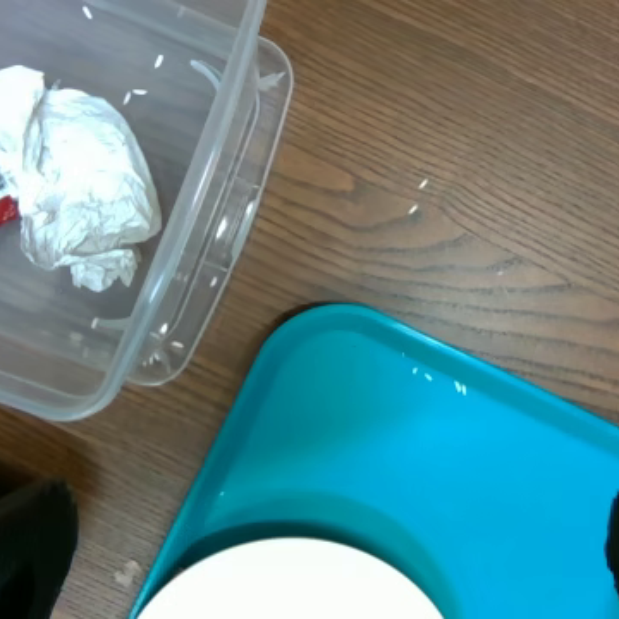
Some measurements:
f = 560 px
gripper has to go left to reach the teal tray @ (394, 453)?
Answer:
No
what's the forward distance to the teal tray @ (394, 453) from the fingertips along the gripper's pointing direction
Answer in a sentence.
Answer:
To be level with the teal tray @ (394, 453), the gripper must still advance 17.0 cm.
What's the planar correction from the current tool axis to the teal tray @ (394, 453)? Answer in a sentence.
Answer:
The sideways and vertical offset from the gripper's axis to the teal tray @ (394, 453) is 2.8 cm right and 13.2 cm down.
